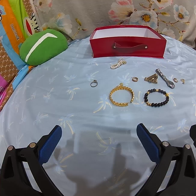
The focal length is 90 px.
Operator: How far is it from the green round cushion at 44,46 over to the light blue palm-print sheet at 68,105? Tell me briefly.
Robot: Roughly 0.509 m.
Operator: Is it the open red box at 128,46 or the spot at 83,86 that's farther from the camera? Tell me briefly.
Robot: the open red box at 128,46
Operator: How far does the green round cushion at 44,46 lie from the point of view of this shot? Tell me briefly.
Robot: Close to 0.466 m.
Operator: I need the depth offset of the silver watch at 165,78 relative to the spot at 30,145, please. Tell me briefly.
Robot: 0.164 m farther.
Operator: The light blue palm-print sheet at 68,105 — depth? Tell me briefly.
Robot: 0.226 m, roughly.
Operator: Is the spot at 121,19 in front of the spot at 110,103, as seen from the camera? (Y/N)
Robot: N
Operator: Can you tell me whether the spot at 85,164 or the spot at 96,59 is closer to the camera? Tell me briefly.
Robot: Going with the spot at 85,164.
